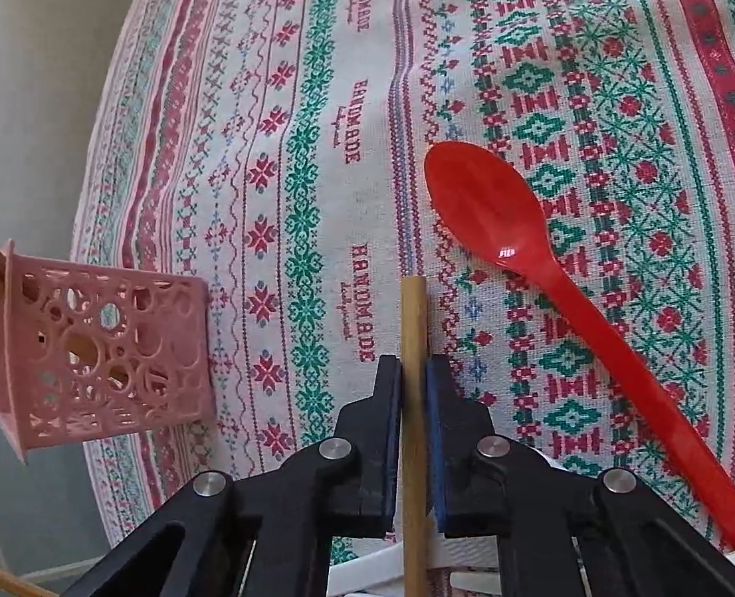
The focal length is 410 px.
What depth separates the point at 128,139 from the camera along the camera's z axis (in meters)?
0.261

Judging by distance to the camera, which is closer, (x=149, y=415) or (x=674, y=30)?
(x=674, y=30)

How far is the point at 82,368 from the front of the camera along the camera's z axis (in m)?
0.127

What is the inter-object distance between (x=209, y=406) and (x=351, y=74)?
16.3 cm

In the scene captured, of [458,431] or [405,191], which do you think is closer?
[458,431]

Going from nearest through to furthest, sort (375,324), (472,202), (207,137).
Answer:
(472,202) → (375,324) → (207,137)

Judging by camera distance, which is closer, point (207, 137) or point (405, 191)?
point (405, 191)

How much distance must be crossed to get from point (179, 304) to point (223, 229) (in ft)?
0.134

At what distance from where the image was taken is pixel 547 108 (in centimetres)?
10.9

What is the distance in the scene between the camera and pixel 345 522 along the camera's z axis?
0.231 ft

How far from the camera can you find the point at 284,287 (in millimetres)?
161

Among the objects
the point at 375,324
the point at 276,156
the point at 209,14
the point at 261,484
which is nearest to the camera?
the point at 261,484

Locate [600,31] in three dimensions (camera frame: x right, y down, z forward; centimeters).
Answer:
(7.3, -8.5, 9.4)

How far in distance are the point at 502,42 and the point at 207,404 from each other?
0.195 metres

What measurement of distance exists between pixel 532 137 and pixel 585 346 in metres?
0.066

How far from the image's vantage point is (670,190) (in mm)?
90

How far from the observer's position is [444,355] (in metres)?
0.120

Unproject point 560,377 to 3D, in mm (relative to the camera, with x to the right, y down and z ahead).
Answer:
(55, 24, 108)

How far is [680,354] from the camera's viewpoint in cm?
8.9

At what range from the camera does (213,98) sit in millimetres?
206

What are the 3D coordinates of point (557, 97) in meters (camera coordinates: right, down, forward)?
(0.059, -0.063, 0.107)

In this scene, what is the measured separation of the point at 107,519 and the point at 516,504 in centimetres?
37.2

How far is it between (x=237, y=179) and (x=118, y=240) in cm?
13.0
